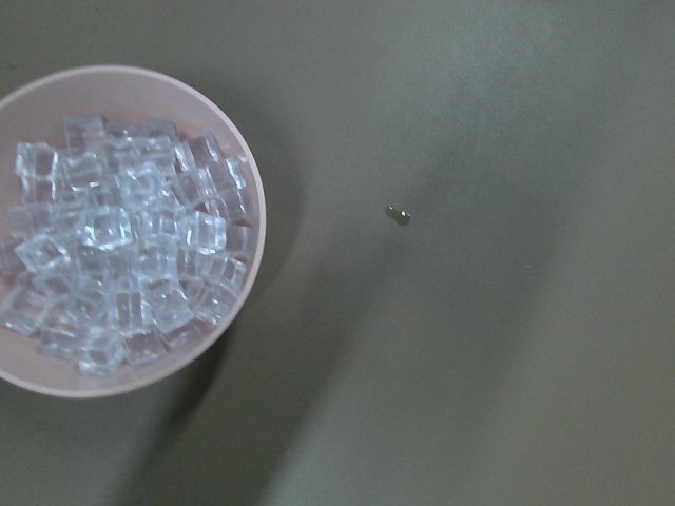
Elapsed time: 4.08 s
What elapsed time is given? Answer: 4.08 seconds.
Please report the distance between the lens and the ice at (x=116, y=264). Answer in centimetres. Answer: 31.0
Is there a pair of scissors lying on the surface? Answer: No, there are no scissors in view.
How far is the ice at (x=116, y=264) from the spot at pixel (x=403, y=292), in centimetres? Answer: 20.0
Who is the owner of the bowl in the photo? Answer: The photo cannot show that.
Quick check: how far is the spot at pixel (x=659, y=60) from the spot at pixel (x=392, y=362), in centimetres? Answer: 33.4
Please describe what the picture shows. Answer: A round, pale pink bowl filled with clear, ice-like cubes rests on a plain grey surface, with a tiny shiny speck to its right.
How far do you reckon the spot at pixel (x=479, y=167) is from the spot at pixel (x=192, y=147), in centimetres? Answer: 21.7
